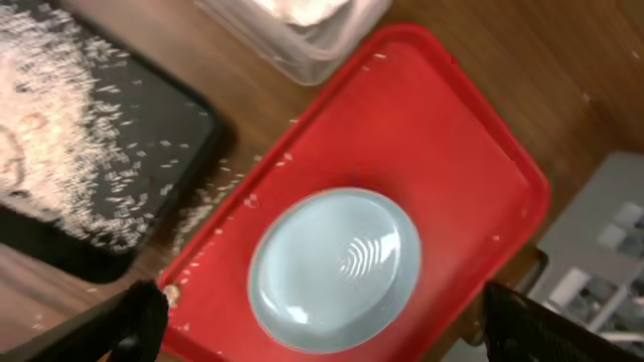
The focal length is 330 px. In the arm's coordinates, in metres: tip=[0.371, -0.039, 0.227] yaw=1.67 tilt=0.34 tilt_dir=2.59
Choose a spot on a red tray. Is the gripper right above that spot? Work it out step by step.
Red tray: pixel (400, 135)
Spot straight below the gripper: (271, 170)
Offset right in the picture ≈ 0.137 m
Offset up in the picture ≈ 0.035 m
Picture right, in the arm's axes = (cos(yaw), sin(yaw)) = (cos(1.67), sin(1.67)) = (-0.099, 0.995)
Picture up, in the arm's axes = (-sin(yaw), cos(yaw)) = (-0.995, -0.099)
Move = offset right × picture right + offset up × picture up = 0.137 × (-0.099, 0.995) + 0.035 × (-0.995, -0.099) = (-0.048, 0.133) m
Target = tip + move = (0.371, -0.039) + (-0.048, 0.133) = (0.323, 0.094) m
Length of the move = √((-0.048)² + 0.133²) = 0.141 m
Lined up (within 0.02 m)? 0.141 ≥ 0.02, so no
